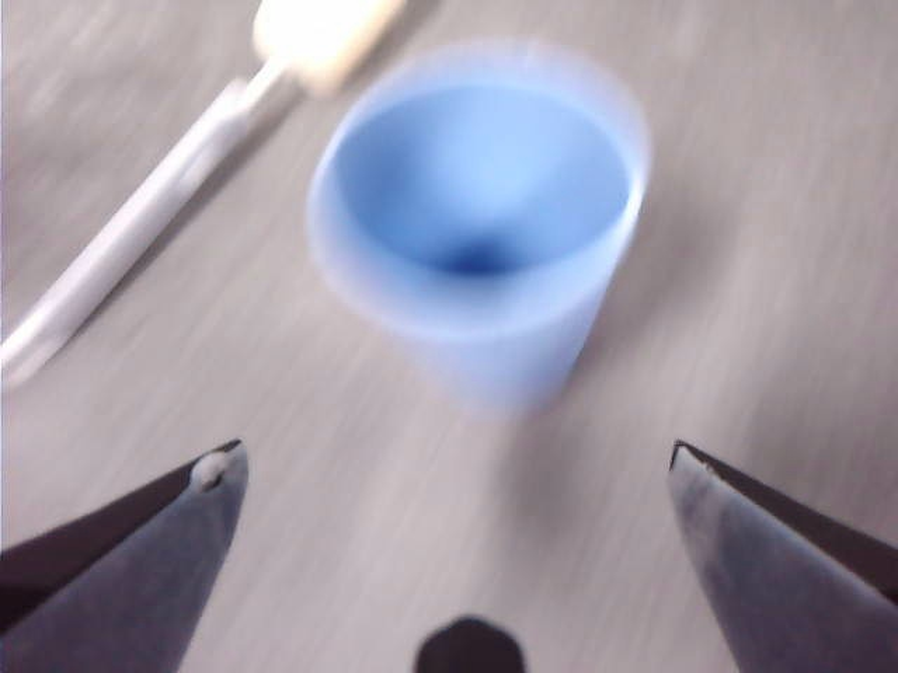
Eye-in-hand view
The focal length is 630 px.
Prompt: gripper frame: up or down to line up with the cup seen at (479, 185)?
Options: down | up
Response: up

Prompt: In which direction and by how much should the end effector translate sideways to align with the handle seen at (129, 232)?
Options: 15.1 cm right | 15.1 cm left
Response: 15.1 cm left

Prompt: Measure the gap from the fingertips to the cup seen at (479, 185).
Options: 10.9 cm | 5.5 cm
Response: 10.9 cm

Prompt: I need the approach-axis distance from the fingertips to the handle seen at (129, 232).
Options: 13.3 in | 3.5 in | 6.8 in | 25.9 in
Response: 6.8 in

